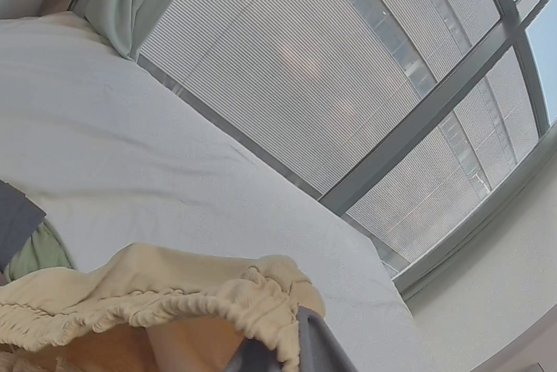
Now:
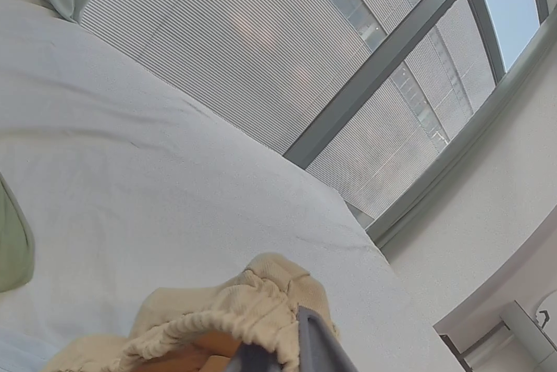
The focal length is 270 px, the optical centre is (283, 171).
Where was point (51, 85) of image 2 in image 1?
[108, 135]
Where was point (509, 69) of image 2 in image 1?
[554, 121]
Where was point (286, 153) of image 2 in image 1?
[327, 195]
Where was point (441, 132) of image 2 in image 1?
[483, 179]
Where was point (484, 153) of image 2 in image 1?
[525, 205]
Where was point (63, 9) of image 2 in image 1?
[120, 47]
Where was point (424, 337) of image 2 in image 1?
out of view
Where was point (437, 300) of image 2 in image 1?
[461, 354]
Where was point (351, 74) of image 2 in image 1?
[396, 121]
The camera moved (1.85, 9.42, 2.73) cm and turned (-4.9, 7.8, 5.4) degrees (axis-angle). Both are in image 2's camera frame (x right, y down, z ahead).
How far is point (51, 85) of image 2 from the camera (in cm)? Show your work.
Same point in image 1: (108, 135)
Lens distortion: too large to triangulate
Depth by eye ≈ 42.9 cm
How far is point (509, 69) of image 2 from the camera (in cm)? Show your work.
Same point in image 1: (554, 121)
Lens distortion: too large to triangulate
Depth by eye ≈ 171.3 cm
